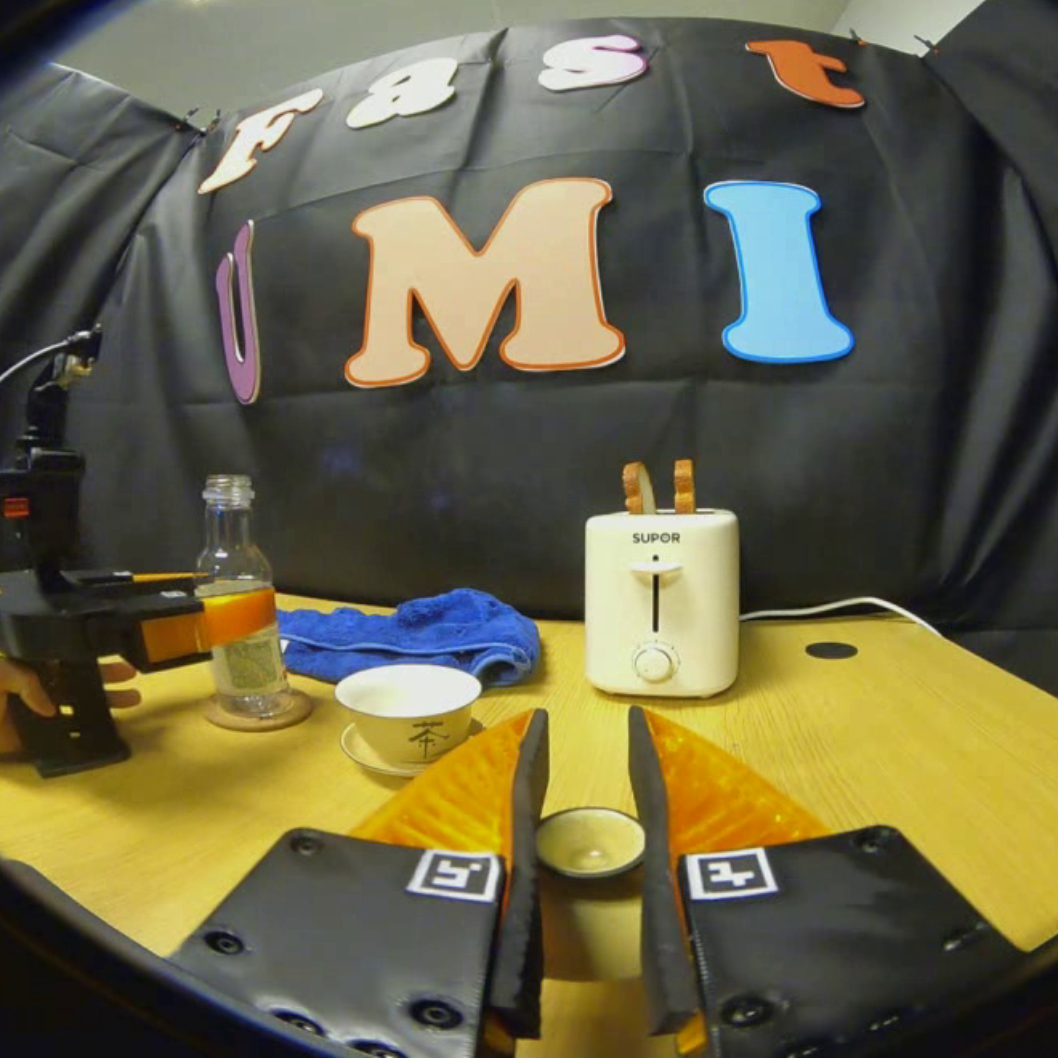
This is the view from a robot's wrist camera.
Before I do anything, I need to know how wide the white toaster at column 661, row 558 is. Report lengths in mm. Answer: 124 millimetres
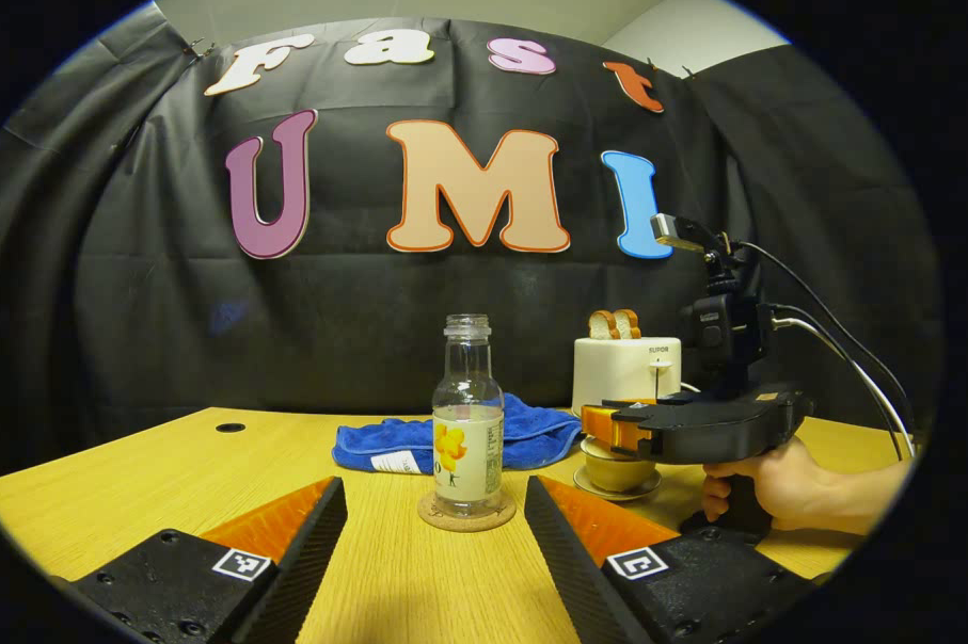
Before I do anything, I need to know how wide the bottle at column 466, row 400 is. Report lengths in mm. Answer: 55 millimetres
